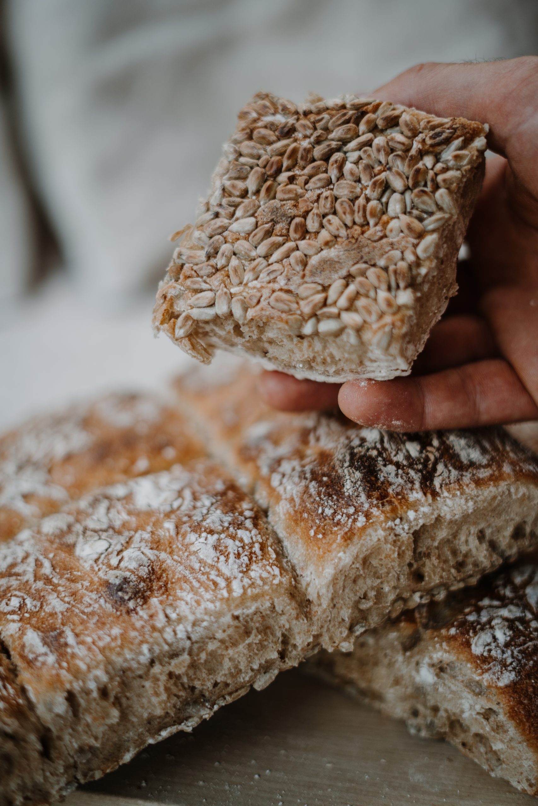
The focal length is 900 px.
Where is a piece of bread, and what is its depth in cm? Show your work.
Pixel: (325, 239)
Edges: (180, 345), (482, 125)
Apparent size = sqrt((482 - 180)^2 + (345 - 125)^2) = 374 px
Actual size: about 11.3 cm
Distance = focal length * actual size / apparent size = 900 * 11.3 / 374 = 27.2 cm
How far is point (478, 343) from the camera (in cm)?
34.7
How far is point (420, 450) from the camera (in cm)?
29.4
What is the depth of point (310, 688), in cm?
31.7
